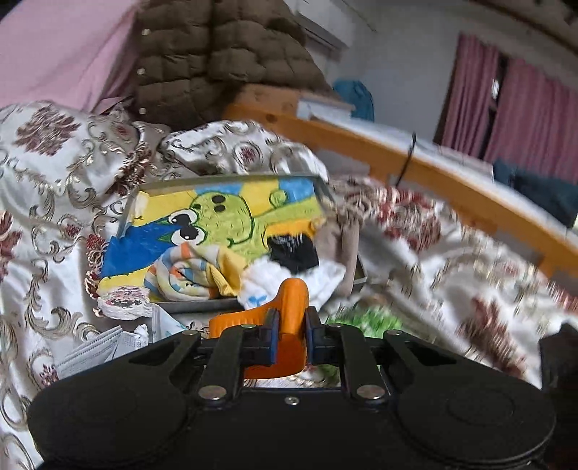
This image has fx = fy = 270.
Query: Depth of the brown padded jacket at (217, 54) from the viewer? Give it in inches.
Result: Somewhere near 23.1 in.
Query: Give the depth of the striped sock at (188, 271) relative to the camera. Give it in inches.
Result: Approximately 11.9 in.
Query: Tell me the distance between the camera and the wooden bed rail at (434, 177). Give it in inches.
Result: Close to 19.1 in.
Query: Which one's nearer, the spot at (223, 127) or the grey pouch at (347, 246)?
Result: The grey pouch at (347, 246) is in front.
